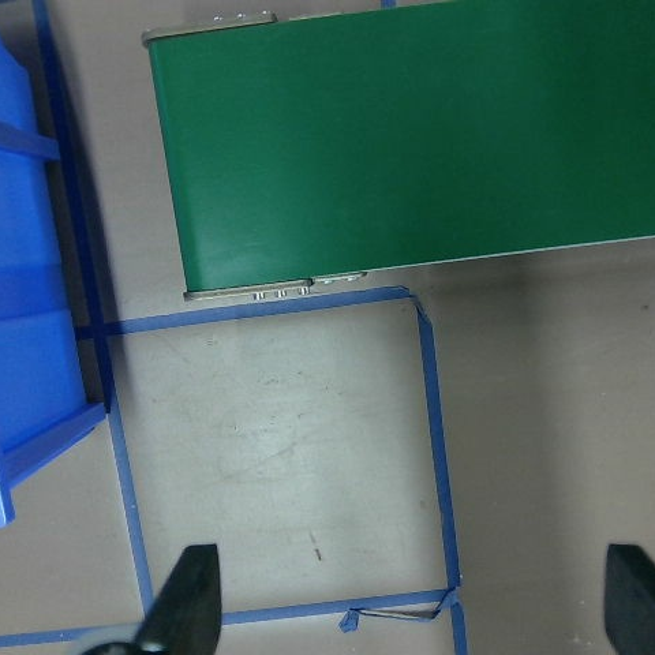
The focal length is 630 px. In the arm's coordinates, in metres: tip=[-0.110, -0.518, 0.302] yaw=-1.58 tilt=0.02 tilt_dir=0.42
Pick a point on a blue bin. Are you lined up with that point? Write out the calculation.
Blue bin: pixel (8, 408)
Going straight down, the gripper lands at: (393, 369)
Offset right in the picture ≈ -0.226 m
Offset up in the picture ≈ -0.002 m
Picture right, in the arm's axes = (cos(yaw), sin(yaw)) = (cos(-1.58), sin(-1.58)) = (-0.009, -1.000)
Picture up, in the arm's axes = (-sin(yaw), cos(yaw)) = (1.000, -0.009)
Move = offset right · picture right + offset up · picture up = -0.226 · (-0.009, -1.000) + (-0.002) · (1.000, -0.009) = (0.000, 0.226) m
New position = tip + move = (-0.110, -0.518) + (0.000, 0.226) = (-0.110, -0.292) m
Length of the move = √(0.000² + 0.226²) = 0.226 m
Lined up (within 0.02 m)? 0.226 ≥ 0.02, so no
